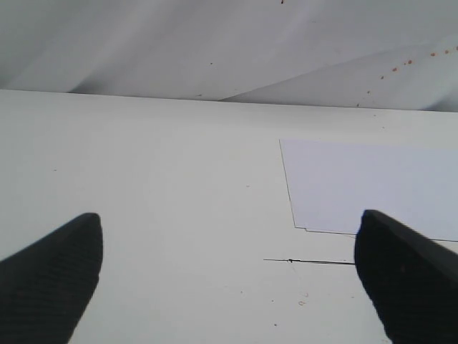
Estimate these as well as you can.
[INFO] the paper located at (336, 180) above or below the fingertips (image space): above
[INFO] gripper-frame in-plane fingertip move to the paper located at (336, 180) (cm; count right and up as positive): (+14.9, -13.2)
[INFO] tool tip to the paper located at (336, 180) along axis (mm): 345
